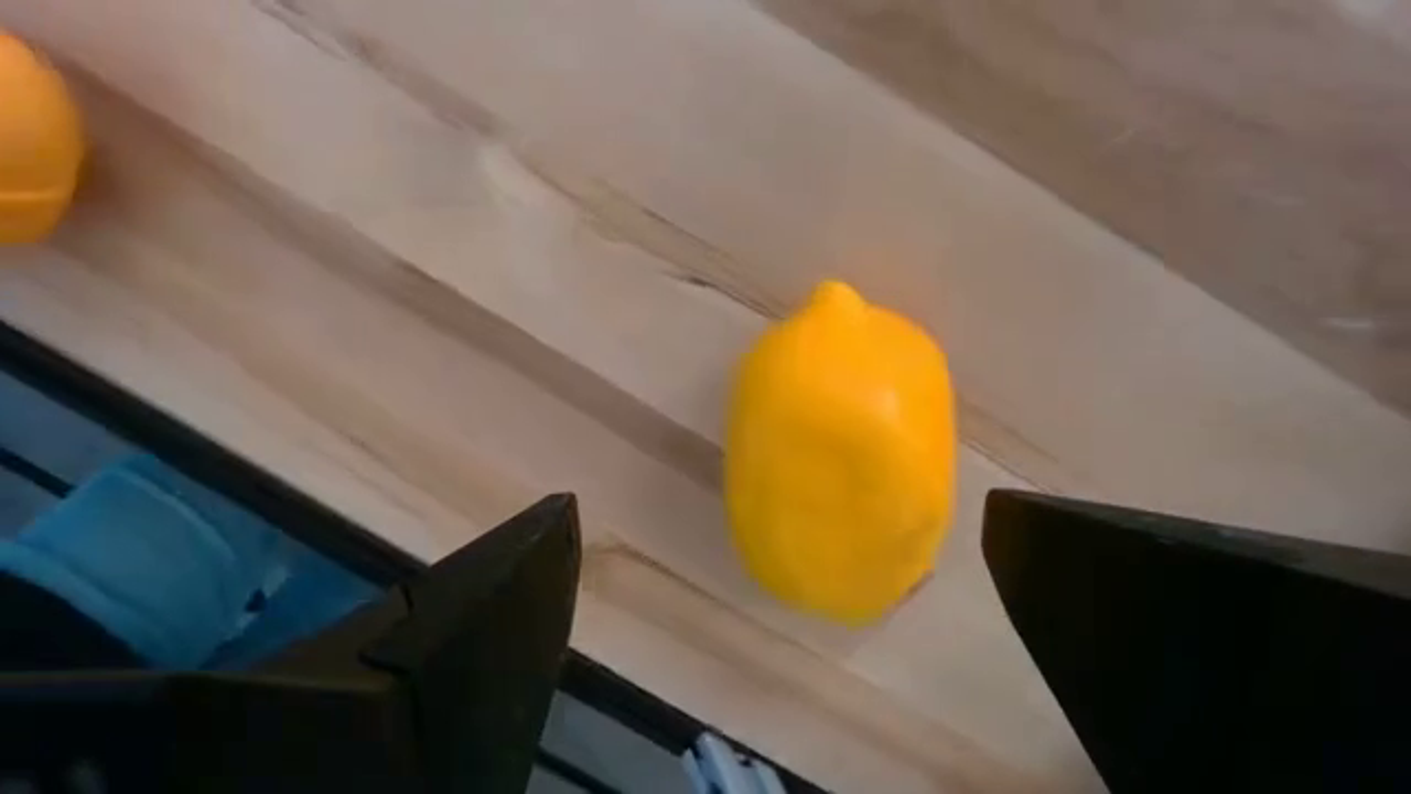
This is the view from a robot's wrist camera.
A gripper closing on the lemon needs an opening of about 4.3 centimetres.
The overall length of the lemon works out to 6.6 centimetres.
